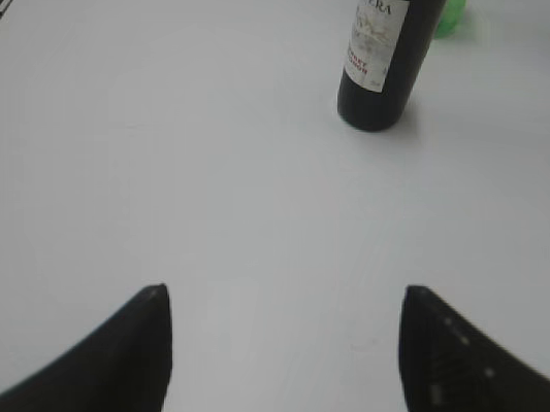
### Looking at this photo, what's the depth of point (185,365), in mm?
318 mm

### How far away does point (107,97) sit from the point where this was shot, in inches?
17.6 in

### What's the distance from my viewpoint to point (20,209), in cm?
37.6 cm

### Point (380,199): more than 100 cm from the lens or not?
No

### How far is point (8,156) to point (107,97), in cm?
9.5 cm

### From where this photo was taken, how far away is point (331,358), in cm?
32.4 cm

